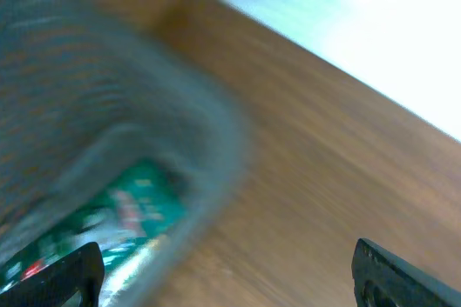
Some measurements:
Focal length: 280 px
Q1. Left or right of the gripper: the green packet near (133, 212)?
A1. left

Q2. Advance the TCP 17 centimeters along its approach direction: would it remain short of the green packet near (133, 212)? Return a boolean.
A2. true

